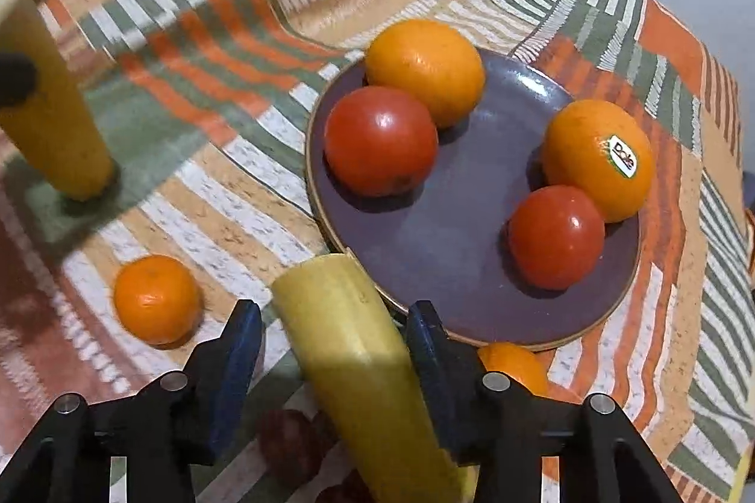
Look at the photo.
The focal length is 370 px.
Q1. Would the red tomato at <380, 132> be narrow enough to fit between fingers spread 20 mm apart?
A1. no

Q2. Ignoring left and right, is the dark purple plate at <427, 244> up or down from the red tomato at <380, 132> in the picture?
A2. down

